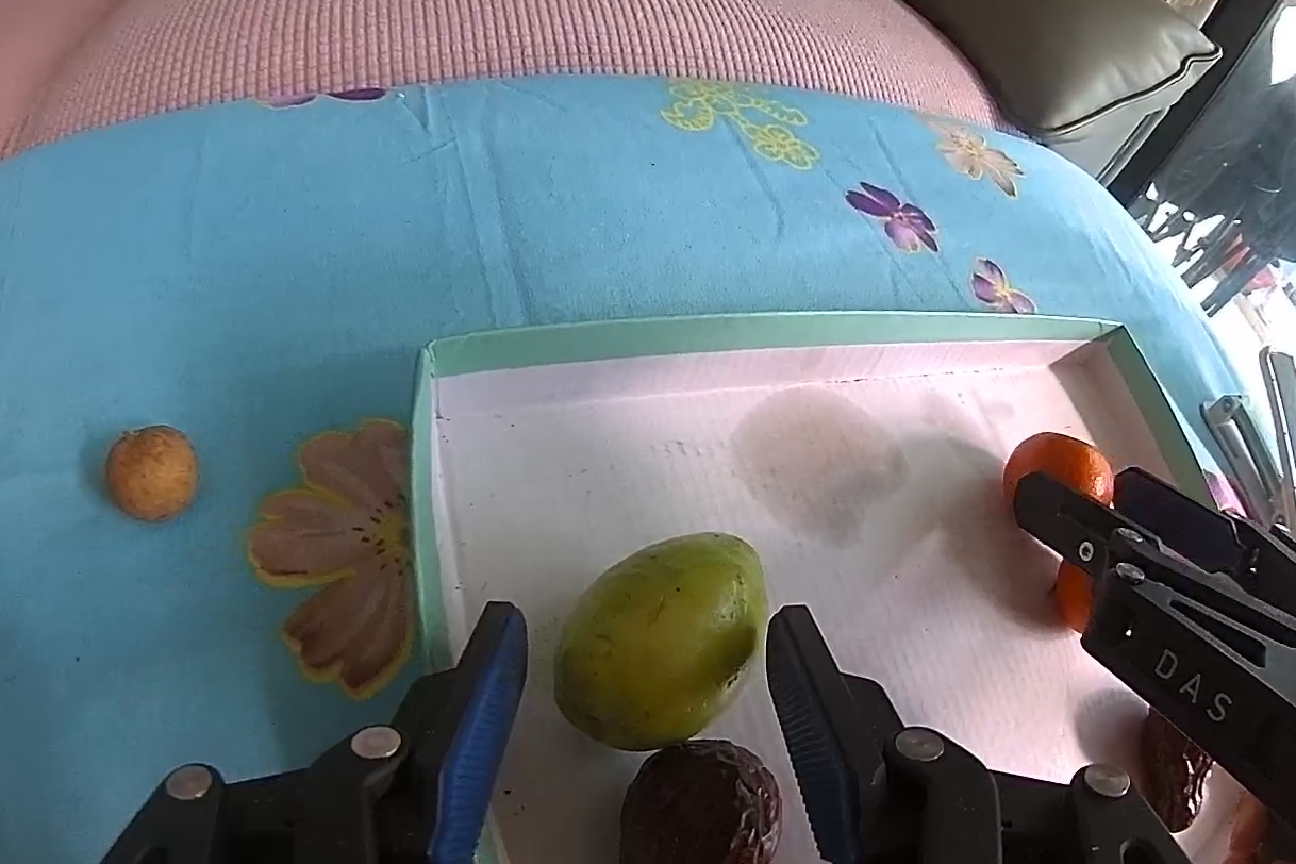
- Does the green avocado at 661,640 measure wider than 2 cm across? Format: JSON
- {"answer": true}
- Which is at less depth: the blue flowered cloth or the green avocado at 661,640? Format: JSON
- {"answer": "green avocado"}
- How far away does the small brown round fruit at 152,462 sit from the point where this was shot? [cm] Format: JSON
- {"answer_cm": 12.5}
